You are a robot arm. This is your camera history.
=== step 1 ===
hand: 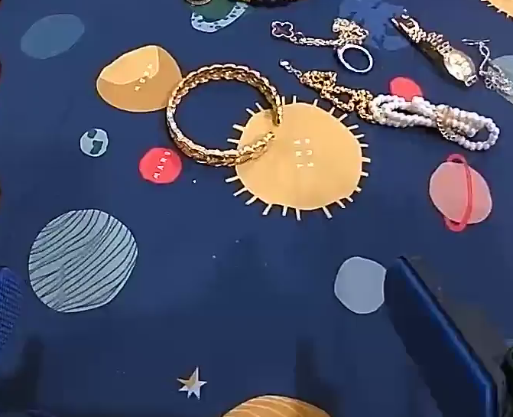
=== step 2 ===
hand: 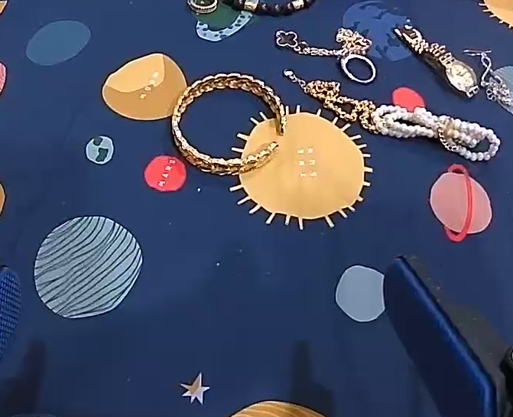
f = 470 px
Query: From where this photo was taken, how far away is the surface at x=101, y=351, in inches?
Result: It's 6.7 inches away.
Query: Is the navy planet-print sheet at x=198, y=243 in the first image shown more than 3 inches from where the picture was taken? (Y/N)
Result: Y
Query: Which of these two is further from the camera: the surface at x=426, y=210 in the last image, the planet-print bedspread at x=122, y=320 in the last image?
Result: The surface at x=426, y=210 in the last image is the farther one.
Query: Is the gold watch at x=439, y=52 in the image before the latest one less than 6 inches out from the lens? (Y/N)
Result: N
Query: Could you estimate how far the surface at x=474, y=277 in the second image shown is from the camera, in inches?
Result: It's about 7.8 inches away.
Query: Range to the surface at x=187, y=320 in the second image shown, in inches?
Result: 7.1 inches.
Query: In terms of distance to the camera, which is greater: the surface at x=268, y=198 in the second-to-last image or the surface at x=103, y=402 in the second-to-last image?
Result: The surface at x=268, y=198 in the second-to-last image sits farther back.
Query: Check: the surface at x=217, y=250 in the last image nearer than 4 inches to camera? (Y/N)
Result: N
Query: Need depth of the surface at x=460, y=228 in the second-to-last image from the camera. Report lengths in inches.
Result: I'd say 8.1 inches.
